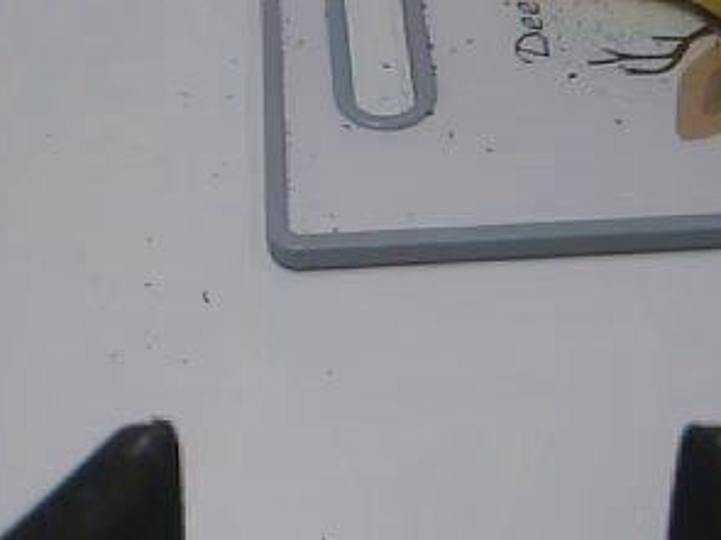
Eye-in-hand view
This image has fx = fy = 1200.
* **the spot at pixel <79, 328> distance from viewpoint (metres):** 0.41
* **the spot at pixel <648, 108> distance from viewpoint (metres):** 0.46
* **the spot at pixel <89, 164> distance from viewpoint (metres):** 0.45
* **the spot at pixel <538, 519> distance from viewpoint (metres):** 0.37
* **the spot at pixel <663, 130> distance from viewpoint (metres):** 0.45
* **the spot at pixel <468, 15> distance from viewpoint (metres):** 0.49
